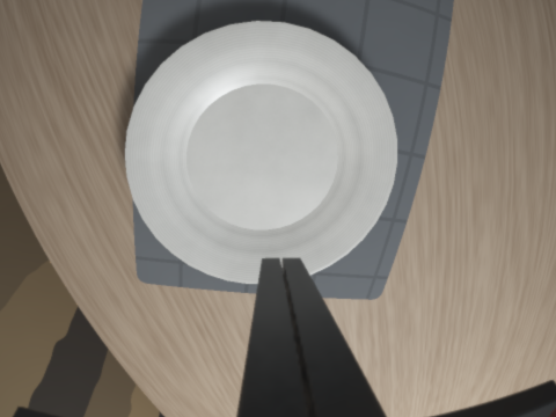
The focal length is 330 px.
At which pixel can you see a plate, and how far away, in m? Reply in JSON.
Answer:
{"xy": [261, 150], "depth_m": 0.231}

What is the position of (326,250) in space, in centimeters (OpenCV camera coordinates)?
(3.7, 3.2, 25.5)

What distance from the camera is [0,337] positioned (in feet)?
1.296

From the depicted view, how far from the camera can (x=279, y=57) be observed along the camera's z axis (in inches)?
7.90

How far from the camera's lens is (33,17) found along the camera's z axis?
0.174 meters

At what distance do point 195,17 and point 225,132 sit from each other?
8.3cm

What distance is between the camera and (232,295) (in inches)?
11.08

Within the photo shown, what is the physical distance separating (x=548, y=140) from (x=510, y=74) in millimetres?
86

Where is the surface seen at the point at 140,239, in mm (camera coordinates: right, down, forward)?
(-110, 24, 252)

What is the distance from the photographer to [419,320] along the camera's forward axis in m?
0.318

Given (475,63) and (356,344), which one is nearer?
(475,63)

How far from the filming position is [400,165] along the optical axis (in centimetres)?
24.9

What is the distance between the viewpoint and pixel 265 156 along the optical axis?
0.233m

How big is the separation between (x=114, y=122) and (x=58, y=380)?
579mm

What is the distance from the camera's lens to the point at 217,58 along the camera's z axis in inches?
7.70

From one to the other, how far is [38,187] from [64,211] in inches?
1.22

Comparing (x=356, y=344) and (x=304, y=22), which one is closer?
(x=304, y=22)
